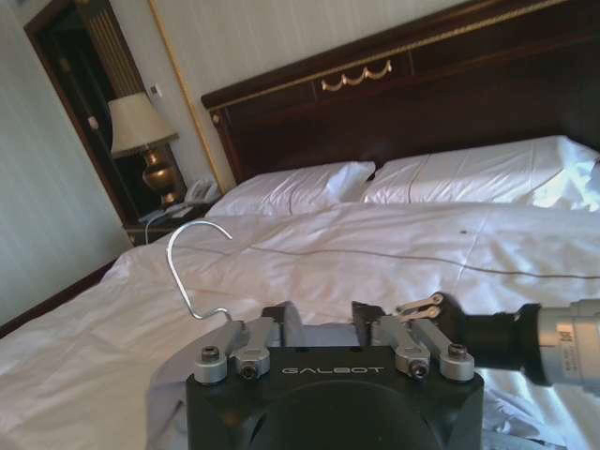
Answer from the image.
what depth is the point at (379, 249) at
94 cm.
For the point at (296, 24) and the point at (312, 247), how much farther from the camera is the first?
66 cm.
What's farther from the viewpoint: the point at (160, 18) or the point at (40, 117)?
The point at (40, 117).
Estimate the camera's range to the point at (49, 170).
311 cm.
Give the depth of the point at (75, 277) relative to the camera.
327 cm.
What distance separates the point at (312, 247) from the point at (296, 24)?
122 cm.
